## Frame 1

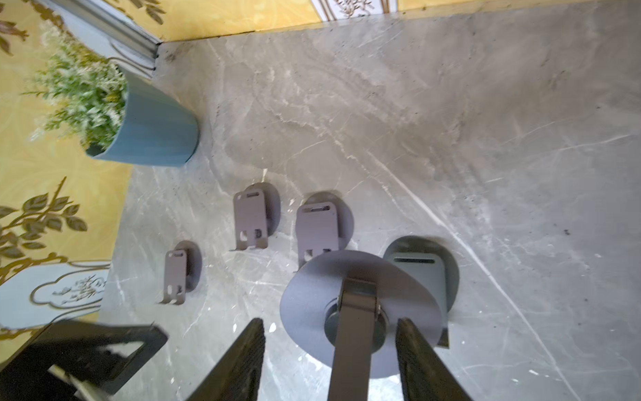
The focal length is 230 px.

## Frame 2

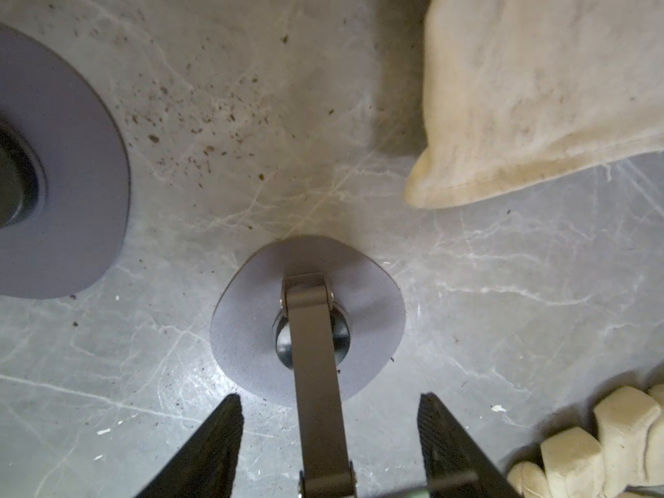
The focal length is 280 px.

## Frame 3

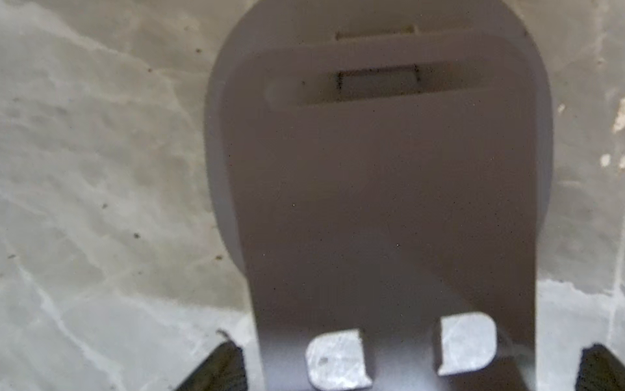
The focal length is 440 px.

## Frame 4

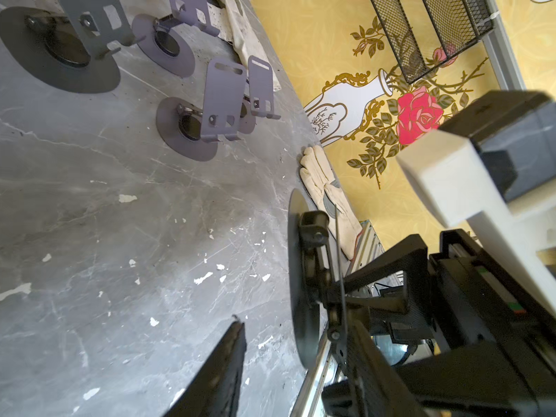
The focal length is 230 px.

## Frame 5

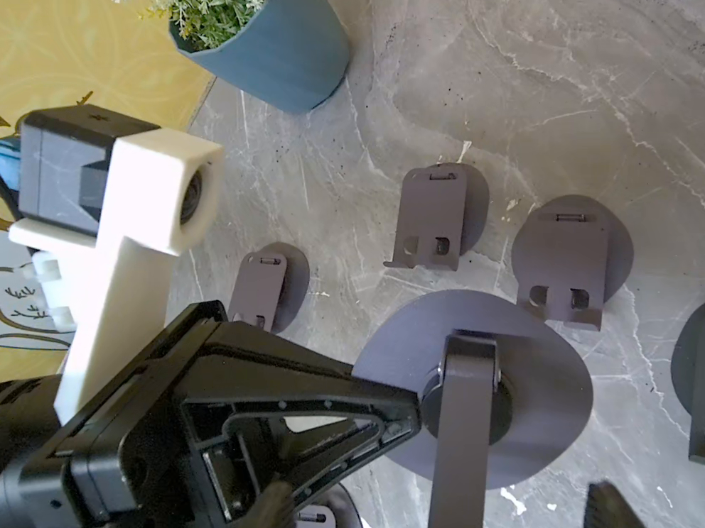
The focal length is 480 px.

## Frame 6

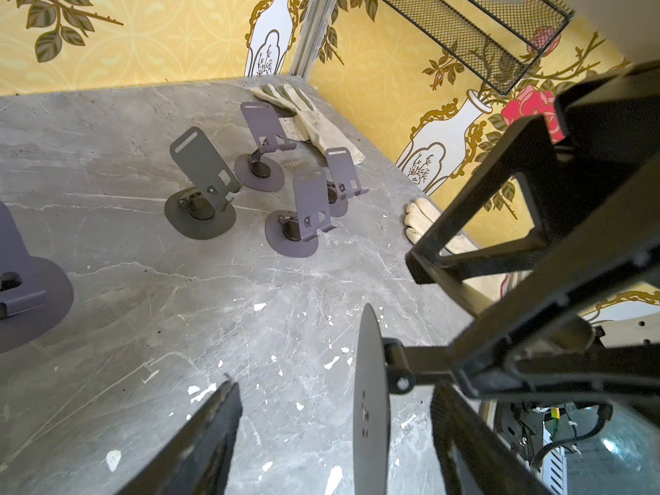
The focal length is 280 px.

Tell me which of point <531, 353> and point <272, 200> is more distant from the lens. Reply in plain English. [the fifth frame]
Point <272, 200>.
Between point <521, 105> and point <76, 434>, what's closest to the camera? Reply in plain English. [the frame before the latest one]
Point <76, 434> sits closer.
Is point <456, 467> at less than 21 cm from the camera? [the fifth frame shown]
yes
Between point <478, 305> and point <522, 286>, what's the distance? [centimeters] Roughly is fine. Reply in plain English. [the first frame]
4 cm or so.
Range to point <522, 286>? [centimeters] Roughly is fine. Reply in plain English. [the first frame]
Estimated at 22 cm.
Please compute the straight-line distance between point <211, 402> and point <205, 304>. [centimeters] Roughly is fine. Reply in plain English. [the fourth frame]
Around 21 cm.
